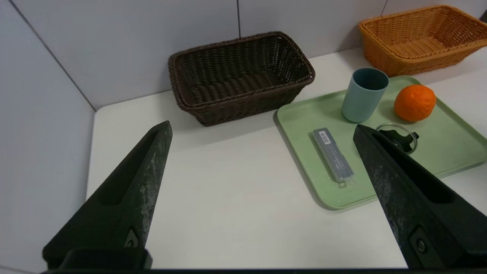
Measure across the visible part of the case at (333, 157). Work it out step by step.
Actual span ≈ 12.0 cm
Endpoints: (319, 128), (345, 179)
Apparent span = √((345 − 319)² + (179 − 128)²) = 57 px
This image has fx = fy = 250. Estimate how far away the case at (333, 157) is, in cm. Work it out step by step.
Distance from the camera = focal length × actual span ÷ apparent span = 250 × 12.0 ÷ 57 = 52.6 cm
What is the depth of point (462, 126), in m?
0.53
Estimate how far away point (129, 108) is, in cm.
62.7
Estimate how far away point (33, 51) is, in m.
0.45
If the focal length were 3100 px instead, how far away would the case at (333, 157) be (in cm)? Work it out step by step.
Distance from the camera = focal length × actual span ÷ apparent span = 3100 × 12.0 ÷ 57 = 652.6 cm
